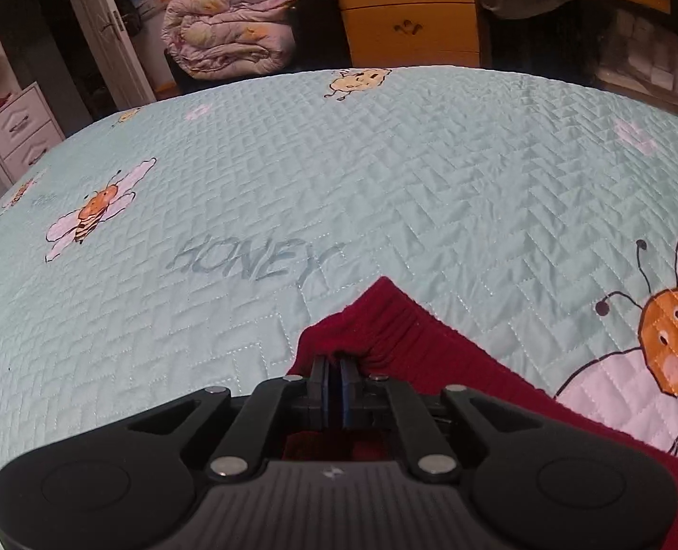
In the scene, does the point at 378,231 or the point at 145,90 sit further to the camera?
the point at 145,90

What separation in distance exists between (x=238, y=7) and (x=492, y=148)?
1.08 meters

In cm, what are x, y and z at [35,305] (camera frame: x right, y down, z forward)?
(-31.7, 3.1, 26.6)

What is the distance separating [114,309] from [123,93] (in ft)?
8.79

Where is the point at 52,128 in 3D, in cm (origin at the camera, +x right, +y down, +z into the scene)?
(-161.2, -83.7, 137.1)

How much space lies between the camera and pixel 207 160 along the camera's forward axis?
357mm

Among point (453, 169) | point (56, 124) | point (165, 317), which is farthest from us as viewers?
point (56, 124)

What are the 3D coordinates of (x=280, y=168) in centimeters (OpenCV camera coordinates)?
(-5.2, -9.5, 30.1)

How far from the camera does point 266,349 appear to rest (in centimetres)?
18.0

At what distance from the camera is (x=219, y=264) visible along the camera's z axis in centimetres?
23.5

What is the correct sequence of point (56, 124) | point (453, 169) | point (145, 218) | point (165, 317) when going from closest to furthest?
point (165, 317)
point (453, 169)
point (145, 218)
point (56, 124)

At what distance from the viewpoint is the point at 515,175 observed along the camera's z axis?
0.751 ft

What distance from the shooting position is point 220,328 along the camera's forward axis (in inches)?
7.73

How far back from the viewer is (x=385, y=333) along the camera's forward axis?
15.0 centimetres

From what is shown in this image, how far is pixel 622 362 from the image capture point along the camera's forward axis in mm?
126

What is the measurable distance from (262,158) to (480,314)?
0.836ft

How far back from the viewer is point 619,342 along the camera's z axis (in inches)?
5.22

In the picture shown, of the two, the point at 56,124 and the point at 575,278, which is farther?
the point at 56,124

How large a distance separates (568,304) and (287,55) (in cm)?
106.5

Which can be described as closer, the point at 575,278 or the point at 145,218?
the point at 575,278

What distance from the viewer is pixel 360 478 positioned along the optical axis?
2.43 inches

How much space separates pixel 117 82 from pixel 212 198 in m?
2.67

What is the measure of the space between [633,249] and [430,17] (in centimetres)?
96.7
